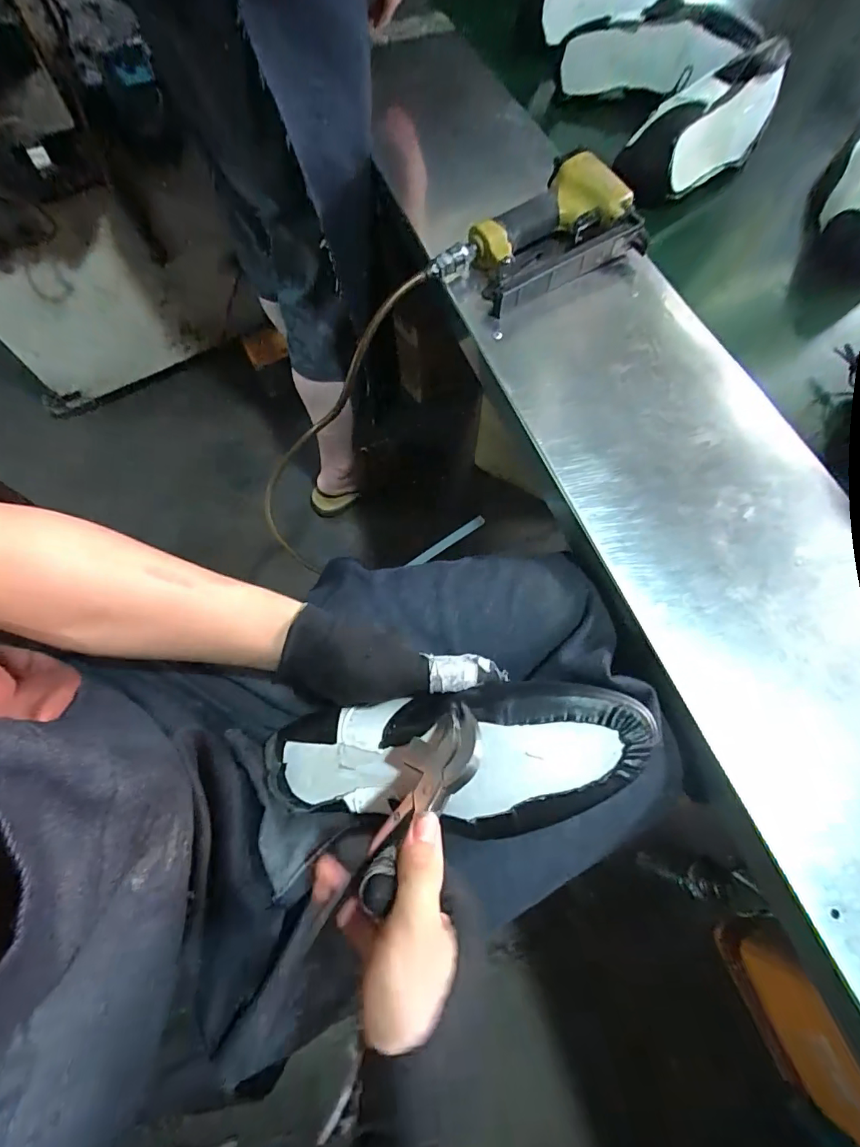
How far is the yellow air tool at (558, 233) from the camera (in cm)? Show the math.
Edges: (481, 294), (634, 201)
Physical size parallel to the image plane ≈ 19.1 cm
Apparent size = √((634 - 481)² + (294 - 201)²) = 179 px
Focal length ≈ 490 px
Distance from the camera = focal length · physical size / apparent size = 490 · 19.1 / 179 = 52.3 cm
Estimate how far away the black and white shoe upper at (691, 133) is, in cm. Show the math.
Edges: (612, 168), (789, 59)
Physical size parallel to the image plane ≈ 26.0 cm
Apparent size = √((789 - 612)² + (168 - 59)²) = 208 px
Distance from the camera = focal length · physical size / apparent size = 490 · 26.0 / 208 = 61.2 cm
